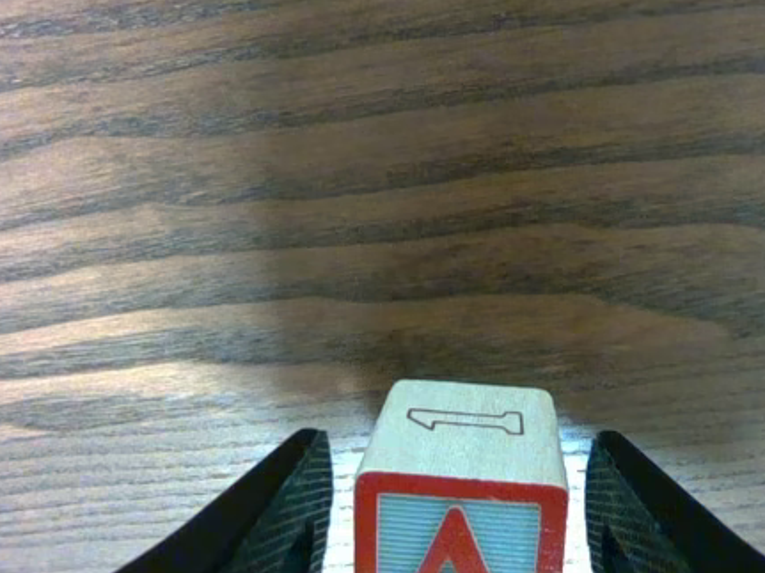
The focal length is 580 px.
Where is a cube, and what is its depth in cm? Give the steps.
Location: (462, 478)
Endpoints: (357, 477), (565, 477)
Span in pixels = 565 - 357 = 208 px
Real span ≈ 2.9 cm
Depth = focal length × real span / span in pixels = 580 × 2.9 / 208 = 8.1 cm
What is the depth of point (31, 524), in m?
0.122
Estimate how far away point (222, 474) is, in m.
0.117
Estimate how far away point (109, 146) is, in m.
0.105
